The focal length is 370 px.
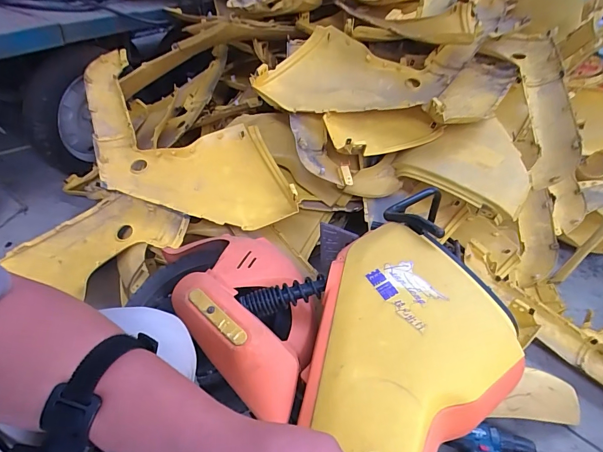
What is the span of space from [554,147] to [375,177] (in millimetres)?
494

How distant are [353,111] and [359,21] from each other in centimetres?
36.5

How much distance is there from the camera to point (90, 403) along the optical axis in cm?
26.2

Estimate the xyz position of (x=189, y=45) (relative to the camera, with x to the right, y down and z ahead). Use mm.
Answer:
(-313, -508, 1051)

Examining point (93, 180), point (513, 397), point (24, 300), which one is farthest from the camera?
point (93, 180)

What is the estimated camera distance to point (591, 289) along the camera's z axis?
4.011 ft

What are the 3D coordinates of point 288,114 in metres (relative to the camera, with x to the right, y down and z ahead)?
(-0.037, -0.320, 1.077)

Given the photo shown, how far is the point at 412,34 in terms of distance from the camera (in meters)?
1.10

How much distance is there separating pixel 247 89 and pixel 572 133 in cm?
100.6

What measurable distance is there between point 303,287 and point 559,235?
1034 mm

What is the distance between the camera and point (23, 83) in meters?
1.14

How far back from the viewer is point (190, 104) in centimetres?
127.9

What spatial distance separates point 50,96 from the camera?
1148mm

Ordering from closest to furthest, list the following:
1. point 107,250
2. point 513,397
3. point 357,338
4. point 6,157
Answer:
point 357,338
point 513,397
point 107,250
point 6,157

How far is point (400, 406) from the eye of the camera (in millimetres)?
532

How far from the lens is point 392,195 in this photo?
3.462ft

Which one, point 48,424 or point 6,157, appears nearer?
point 48,424

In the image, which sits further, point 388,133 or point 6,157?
point 6,157

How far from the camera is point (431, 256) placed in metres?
0.68

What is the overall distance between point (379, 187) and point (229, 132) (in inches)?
17.39

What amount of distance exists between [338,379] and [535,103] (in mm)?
1030

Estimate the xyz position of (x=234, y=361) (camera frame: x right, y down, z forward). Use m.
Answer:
(-0.106, 0.214, 0.590)

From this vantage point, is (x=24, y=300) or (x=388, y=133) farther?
(x=388, y=133)
